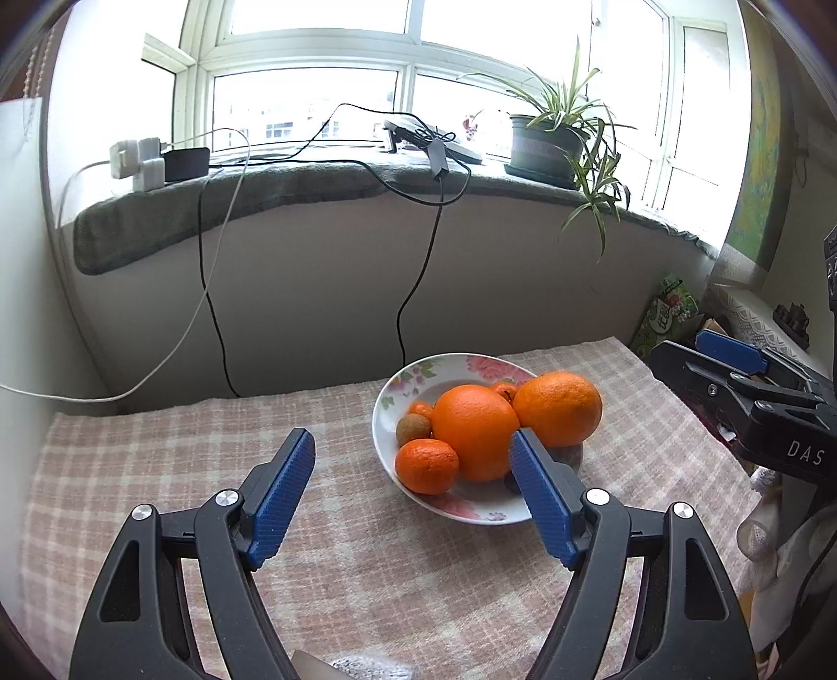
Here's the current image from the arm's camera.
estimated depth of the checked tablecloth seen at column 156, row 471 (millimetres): 200
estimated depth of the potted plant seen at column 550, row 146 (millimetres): 421
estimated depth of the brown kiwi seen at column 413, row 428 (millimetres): 230
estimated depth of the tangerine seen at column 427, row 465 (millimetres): 184
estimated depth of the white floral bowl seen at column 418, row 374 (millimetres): 299
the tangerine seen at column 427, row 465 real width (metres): 0.04
